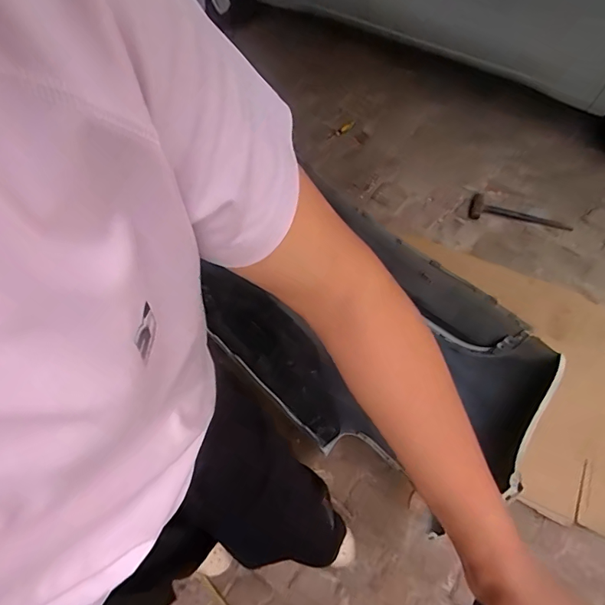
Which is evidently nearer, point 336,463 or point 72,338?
point 72,338

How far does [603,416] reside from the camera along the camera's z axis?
4.255 feet

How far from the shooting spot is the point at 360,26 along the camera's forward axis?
171.9 centimetres

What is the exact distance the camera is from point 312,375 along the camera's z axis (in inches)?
52.54

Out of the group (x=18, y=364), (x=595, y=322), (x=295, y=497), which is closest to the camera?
(x=18, y=364)

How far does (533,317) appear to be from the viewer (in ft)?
4.75

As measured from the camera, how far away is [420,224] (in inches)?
63.65

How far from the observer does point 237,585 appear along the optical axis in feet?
3.77

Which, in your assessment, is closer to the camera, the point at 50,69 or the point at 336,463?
the point at 50,69

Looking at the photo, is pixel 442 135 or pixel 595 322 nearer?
pixel 595 322

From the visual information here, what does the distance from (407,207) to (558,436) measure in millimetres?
908

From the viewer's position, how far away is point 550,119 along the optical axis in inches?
62.87

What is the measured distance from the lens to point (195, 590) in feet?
3.75

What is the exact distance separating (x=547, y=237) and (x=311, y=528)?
1.27 meters

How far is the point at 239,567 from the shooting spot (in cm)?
117.2

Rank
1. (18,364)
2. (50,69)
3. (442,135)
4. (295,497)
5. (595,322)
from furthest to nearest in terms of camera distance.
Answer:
1. (442,135)
2. (595,322)
3. (295,497)
4. (18,364)
5. (50,69)

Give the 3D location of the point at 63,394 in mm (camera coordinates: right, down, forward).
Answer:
(-93, 36, 173)

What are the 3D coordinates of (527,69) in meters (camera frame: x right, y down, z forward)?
(0.813, -0.844, 1.607)

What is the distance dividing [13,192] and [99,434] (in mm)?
116

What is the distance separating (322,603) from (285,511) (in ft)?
1.82

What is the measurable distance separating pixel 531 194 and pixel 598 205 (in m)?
0.21

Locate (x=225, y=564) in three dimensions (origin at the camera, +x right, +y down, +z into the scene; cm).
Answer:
(-19.6, 66.4, 112.8)

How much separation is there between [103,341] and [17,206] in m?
0.06
